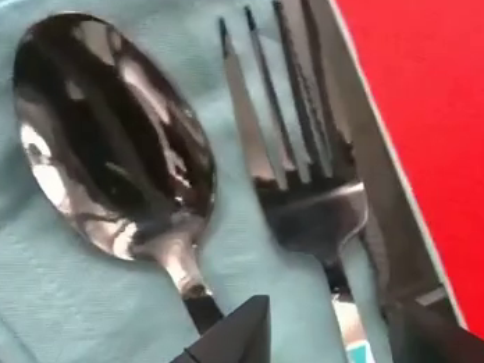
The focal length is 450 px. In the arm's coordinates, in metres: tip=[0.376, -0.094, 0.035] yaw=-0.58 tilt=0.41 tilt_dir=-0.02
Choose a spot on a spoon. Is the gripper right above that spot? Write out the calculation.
Spoon: at (110, 134)
Where the gripper would land: (299, 295)
Offset right in the picture ≈ -0.050 m
Offset up in the picture ≈ 0.045 m
Picture right, in the arm's axes = (cos(yaw), sin(yaw)) = (cos(-0.58), sin(-0.58)) = (0.836, -0.548)
Picture up, in the arm's axes = (-sin(yaw), cos(yaw)) = (0.548, 0.836)
Move = offset right * picture right + offset up * picture up = -0.050 * (0.836, -0.548) + 0.045 * (0.548, 0.836) = (-0.017, 0.065) m
New position = tip + move = (0.376, -0.094) + (-0.017, 0.065) = (0.359, -0.029) m
Length of the move = sqrt((-0.017)^2 + 0.065^2) = 0.067 m
Lined up (within 0.02 m)? 0.067 >= 0.02, so no
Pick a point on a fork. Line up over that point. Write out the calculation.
Fork: at (298, 168)
Where the gripper would land: (299, 295)
Offset right in the picture ≈ -0.001 m
Offset up in the picture ≈ 0.036 m
Picture right, in the arm's axes = (cos(yaw), sin(yaw)) = (cos(-0.58), sin(-0.58)) = (0.836, -0.548)
Picture up, in the arm's axes = (-sin(yaw), cos(yaw)) = (0.548, 0.836)
Move = offset right * picture right + offset up * picture up = -0.001 * (0.836, -0.548) + 0.036 * (0.548, 0.836) = (0.019, 0.031) m
New position = tip + move = (0.376, -0.094) + (0.019, 0.031) = (0.395, -0.063) m
Length of the move = sqrt(0.019^2 + 0.031^2) = 0.036 m
Lined up before the move (within 0.02 m)? 0.036 >= 0.02, so no
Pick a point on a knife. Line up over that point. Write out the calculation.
Knife: at (383, 226)
Where the gripper would land: (299, 295)
Offset right in the picture ≈ 0.027 m
Offset up in the picture ≈ 0.020 m
Picture right, in the arm's axes = (cos(yaw), sin(yaw)) = (cos(-0.58), sin(-0.58)) = (0.836, -0.548)
Picture up, in the arm's axes = (-sin(yaw), cos(yaw)) = (0.548, 0.836)
Move = offset right * picture right + offset up * picture up = 0.027 * (0.836, -0.548) + 0.020 * (0.548, 0.836) = (0.034, 0.002) m
New position = tip + move = (0.376, -0.094) + (0.034, 0.002) = (0.410, -0.092) m
Length of the move = sqrt(0.034^2 + 0.002^2) = 0.034 m
Lined up before the move (within 0.02 m)? 0.034 >= 0.02, so no
